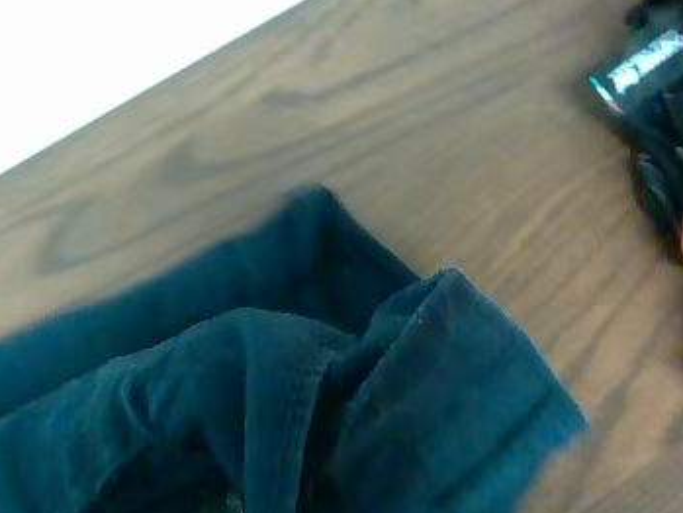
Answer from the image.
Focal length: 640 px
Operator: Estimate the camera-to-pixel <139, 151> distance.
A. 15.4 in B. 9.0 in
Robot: A.
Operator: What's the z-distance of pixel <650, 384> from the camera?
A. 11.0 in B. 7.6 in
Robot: A.
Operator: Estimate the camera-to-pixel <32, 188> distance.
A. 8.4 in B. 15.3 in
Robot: B.
